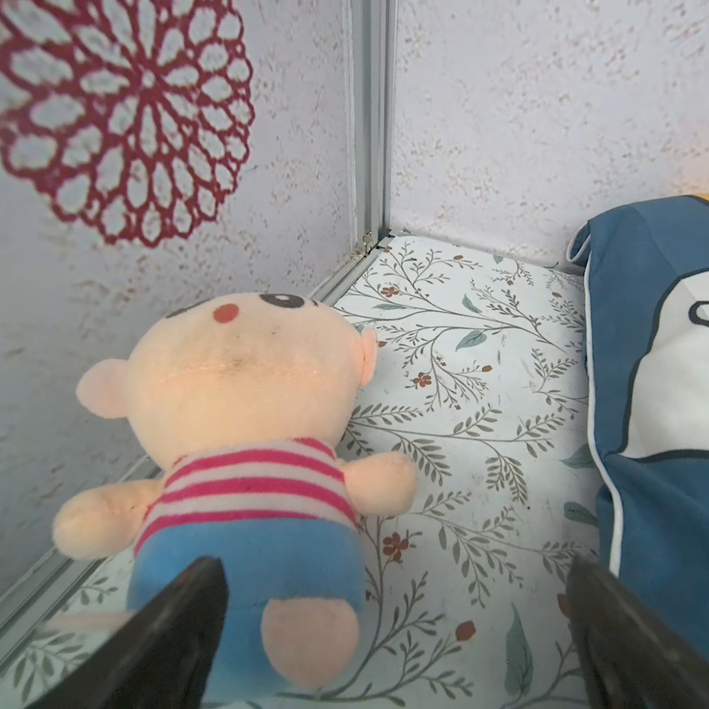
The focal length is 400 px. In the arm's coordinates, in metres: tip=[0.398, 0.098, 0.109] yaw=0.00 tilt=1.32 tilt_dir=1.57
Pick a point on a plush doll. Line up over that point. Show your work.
Plush doll: at (233, 387)
Going straight down, the gripper lands at: (408, 679)
Gap right in the picture ≈ -0.073 m
Gap up in the picture ≈ 0.075 m
Picture right, in the arm's axes = (cos(yaw), sin(yaw)) = (cos(0.00), sin(0.00)) = (1.000, 0.000)
Picture up, in the arm's axes = (-sin(yaw), cos(yaw)) = (0.000, 1.000)
Move = gap right × picture right + gap up × picture up = -0.073 × (1.000, 0.000) + 0.075 × (0.000, 1.000) = (-0.073, 0.075) m
New position = tip + move = (0.398, 0.098) + (-0.073, 0.075) = (0.325, 0.173) m
Distance to move = √((-0.073)² + 0.075²) = 0.105 m
Lined up before moving (within 0.02 m)? 0.105 ≥ 0.02, so no
